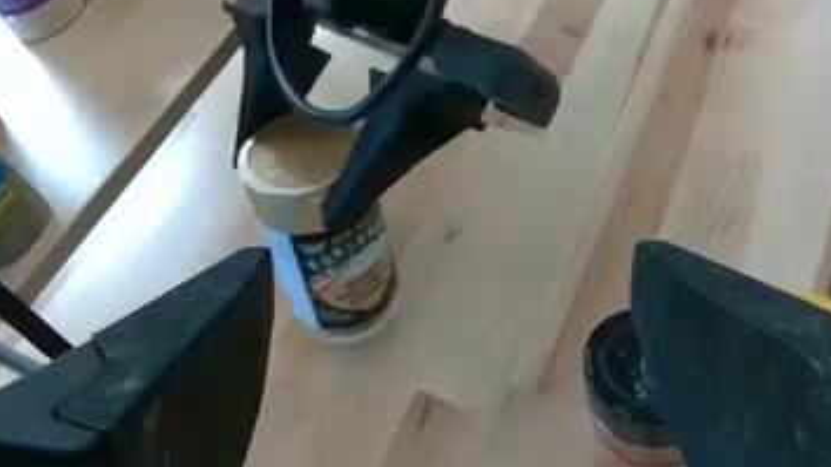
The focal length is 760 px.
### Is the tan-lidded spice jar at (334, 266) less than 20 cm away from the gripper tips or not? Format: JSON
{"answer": false}

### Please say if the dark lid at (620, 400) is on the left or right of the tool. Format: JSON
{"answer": "right"}

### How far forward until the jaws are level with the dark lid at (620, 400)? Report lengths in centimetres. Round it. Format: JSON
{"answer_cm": 12}

